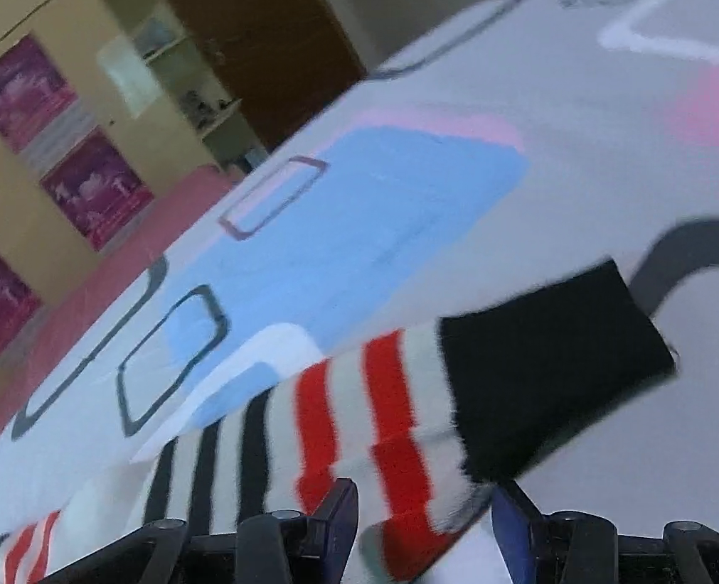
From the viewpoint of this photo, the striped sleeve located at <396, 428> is 18.9 centimetres away.
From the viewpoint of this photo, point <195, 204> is 157.3 centimetres away.
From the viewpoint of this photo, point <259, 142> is 295.2 centimetres away.
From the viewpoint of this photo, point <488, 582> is 13.4 centimetres away.
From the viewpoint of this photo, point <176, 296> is 44.3 centimetres away.
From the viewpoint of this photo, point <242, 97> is 288.0 centimetres away.
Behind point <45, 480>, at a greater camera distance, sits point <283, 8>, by 249.4 centimetres.
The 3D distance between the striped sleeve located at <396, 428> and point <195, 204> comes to 151.4 centimetres.
